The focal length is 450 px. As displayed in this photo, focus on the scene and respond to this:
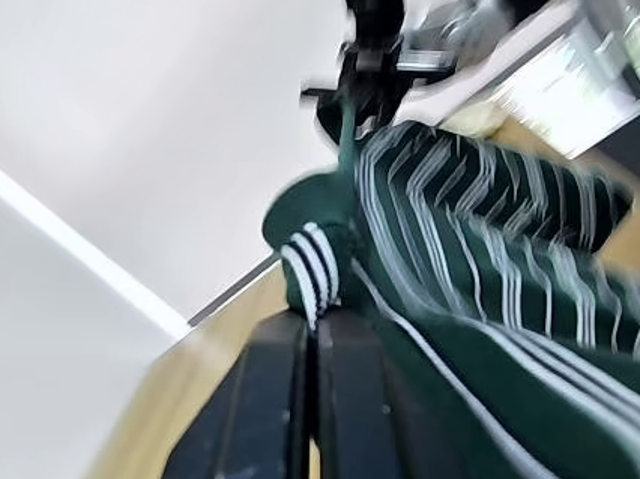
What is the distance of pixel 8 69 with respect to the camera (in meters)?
0.817

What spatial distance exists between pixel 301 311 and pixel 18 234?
995 mm

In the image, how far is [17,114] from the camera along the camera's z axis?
33.40 inches

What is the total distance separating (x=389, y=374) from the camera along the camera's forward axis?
6.9 centimetres

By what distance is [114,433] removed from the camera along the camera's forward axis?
823 mm

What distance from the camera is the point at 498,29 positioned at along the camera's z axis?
414 mm

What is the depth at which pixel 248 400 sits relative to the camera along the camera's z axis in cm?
6.5

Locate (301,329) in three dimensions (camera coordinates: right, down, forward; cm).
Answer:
(-0.4, 1.7, 8.3)

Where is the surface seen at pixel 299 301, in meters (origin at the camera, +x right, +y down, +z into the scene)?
(-0.004, 0.013, 0.093)

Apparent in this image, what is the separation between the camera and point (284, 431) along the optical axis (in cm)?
6.1

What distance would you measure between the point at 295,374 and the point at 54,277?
3.255 feet

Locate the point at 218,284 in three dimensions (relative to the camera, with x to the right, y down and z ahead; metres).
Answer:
(-0.232, 0.104, 1.023)

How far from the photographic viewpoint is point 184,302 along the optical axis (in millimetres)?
1044

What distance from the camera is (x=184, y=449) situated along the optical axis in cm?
6.0

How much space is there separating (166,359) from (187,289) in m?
0.164

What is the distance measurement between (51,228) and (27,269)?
10.5 cm
